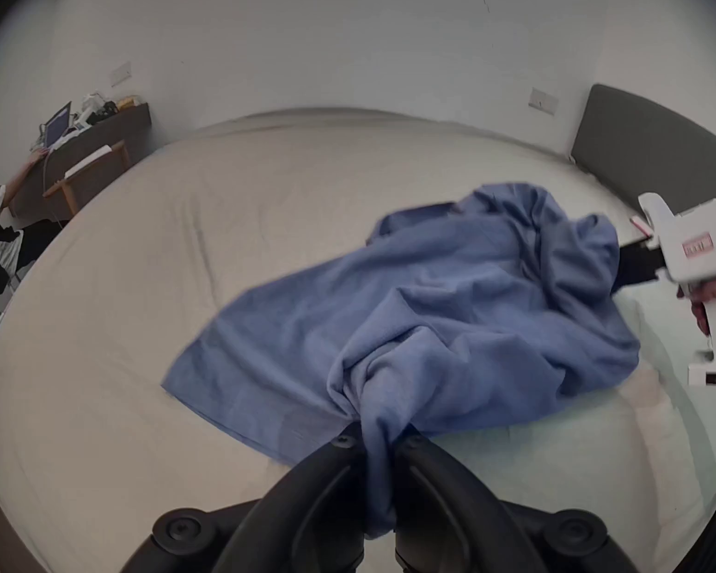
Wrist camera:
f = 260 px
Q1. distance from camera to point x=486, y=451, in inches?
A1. 5.8 inches, roughly.

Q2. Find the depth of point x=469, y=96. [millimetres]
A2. 951 millimetres.

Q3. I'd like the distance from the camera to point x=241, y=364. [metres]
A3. Approximately 0.185 metres.

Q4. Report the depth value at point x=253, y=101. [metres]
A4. Roughly 0.992 metres from the viewpoint.

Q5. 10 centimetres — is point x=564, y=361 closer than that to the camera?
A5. Nope.

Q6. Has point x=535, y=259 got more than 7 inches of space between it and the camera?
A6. Yep.

